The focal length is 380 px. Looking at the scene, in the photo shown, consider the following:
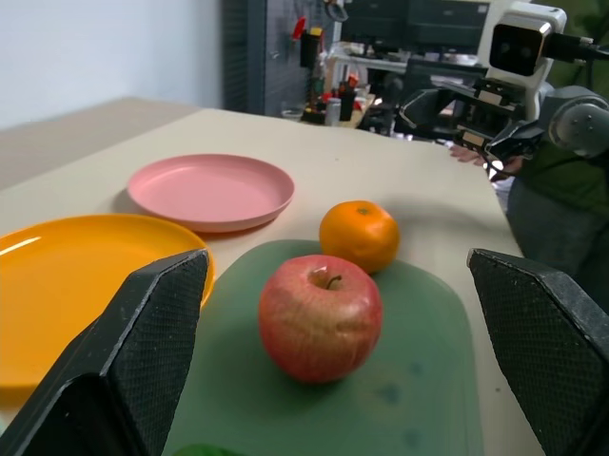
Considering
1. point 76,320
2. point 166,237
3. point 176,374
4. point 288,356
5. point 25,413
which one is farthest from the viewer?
point 166,237

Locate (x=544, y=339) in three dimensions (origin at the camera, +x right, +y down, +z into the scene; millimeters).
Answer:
(45, 21, 70)

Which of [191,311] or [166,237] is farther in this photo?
[166,237]

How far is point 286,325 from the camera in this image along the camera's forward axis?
0.674ft

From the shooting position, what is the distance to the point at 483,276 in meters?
0.093

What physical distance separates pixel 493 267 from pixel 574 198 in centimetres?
96.7

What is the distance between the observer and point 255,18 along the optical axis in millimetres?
1117

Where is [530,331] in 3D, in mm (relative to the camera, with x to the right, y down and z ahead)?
(45, 20, 74)

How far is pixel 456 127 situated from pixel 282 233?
7.83 inches

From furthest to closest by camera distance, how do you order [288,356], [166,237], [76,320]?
[166,237]
[76,320]
[288,356]

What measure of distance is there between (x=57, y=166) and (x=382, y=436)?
51.2cm

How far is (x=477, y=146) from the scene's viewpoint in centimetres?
33.4

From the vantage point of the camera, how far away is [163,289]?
0.242 ft

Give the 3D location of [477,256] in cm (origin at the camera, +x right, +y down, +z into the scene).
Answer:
(4.4, 0.7, 9.6)

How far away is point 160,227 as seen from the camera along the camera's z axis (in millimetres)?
356

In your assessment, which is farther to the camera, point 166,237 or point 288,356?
point 166,237

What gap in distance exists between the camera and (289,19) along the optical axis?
1.237 metres

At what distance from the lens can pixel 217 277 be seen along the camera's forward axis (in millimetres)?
324

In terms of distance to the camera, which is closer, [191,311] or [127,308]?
[127,308]

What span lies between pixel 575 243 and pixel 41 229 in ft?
3.446

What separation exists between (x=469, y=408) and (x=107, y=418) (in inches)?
9.25

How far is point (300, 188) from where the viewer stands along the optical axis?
50.9 cm

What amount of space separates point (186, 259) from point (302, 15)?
1.448 meters
